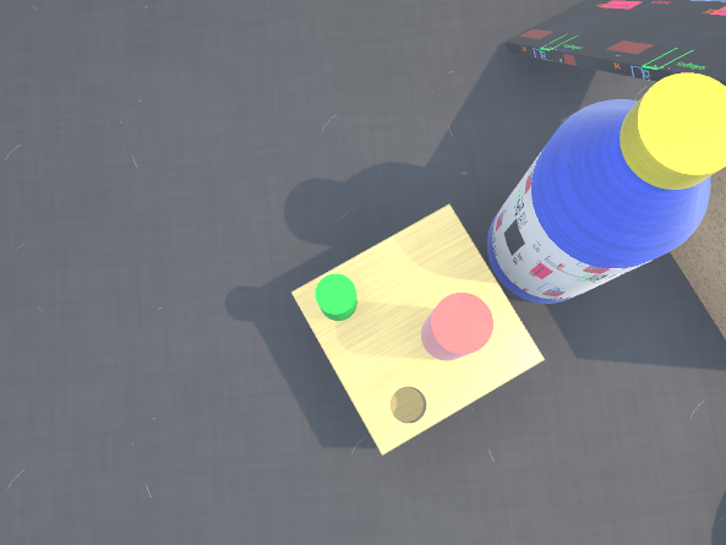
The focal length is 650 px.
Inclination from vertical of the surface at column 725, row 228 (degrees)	0
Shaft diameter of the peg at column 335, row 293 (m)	0.017
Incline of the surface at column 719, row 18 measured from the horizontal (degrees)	52
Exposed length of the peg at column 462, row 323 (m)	0.048
